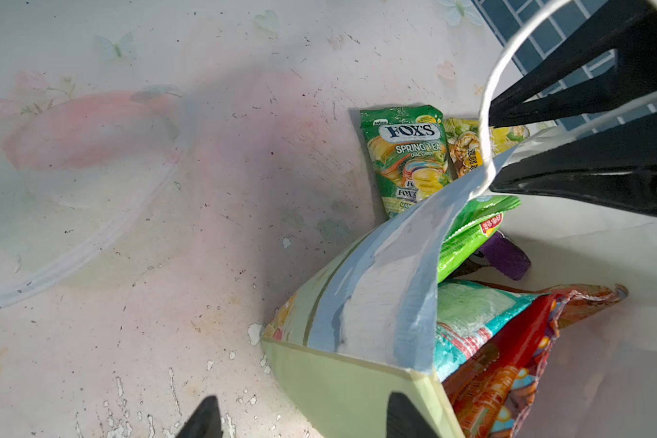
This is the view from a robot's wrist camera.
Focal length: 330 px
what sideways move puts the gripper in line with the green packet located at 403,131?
13.3 centimeters right.
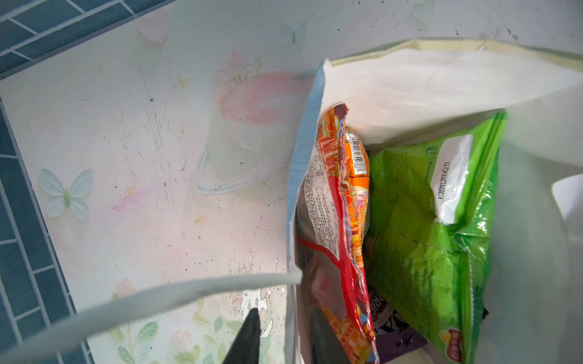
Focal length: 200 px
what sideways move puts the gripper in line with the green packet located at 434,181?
10.4 centimeters right.
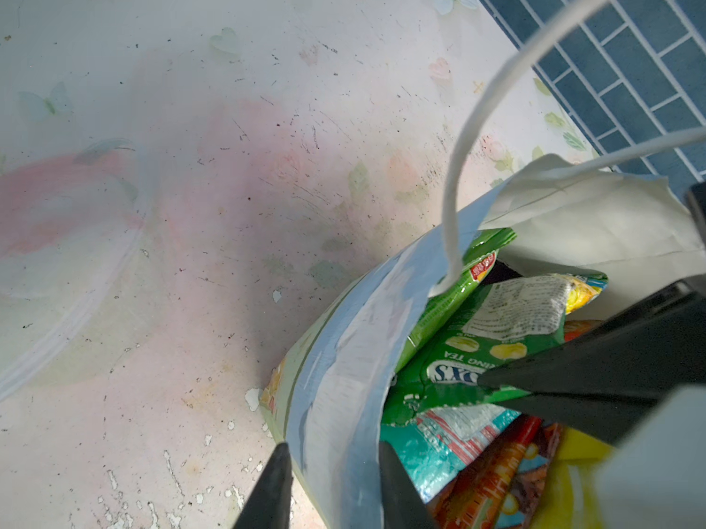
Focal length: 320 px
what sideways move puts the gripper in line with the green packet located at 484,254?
9.7 centimeters right.
